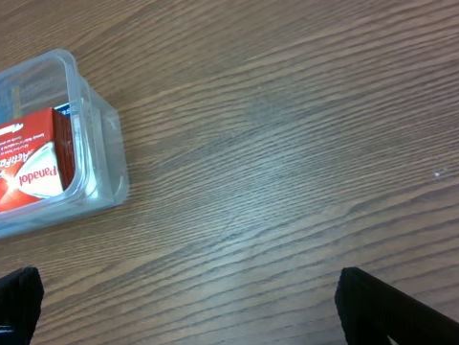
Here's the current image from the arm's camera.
<question>Right or left: which way to slide the gripper toward the red box at <31, 140>?
[a] left [b] right</question>
<answer>[a] left</answer>
<question>fingertips to the red box at <31, 140>, forward component along the tool axis only?
[a] 18.4cm [b] 26.2cm</question>
<answer>[a] 18.4cm</answer>
